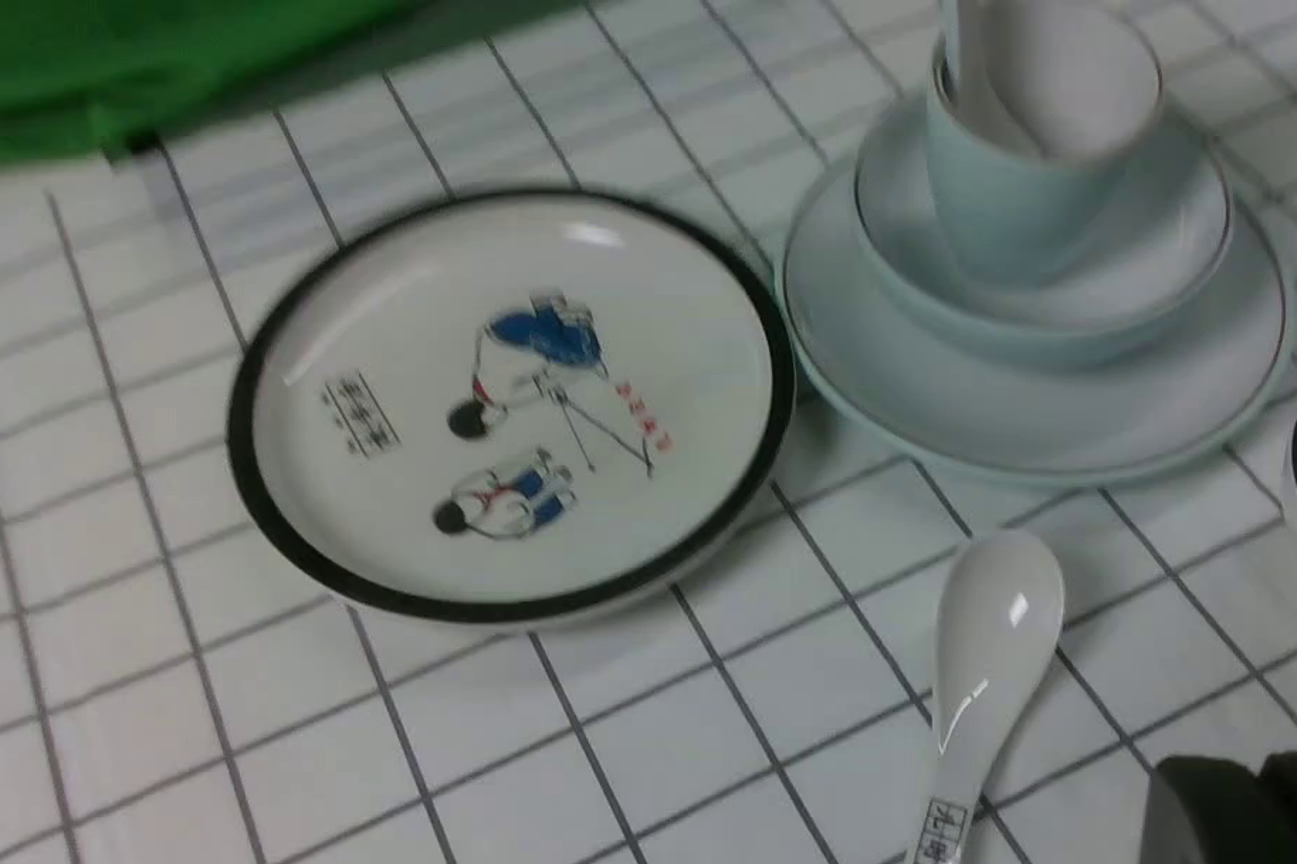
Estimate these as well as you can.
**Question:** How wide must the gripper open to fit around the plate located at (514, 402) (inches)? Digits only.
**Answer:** 7.4

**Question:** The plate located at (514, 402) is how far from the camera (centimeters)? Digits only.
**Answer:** 45.1

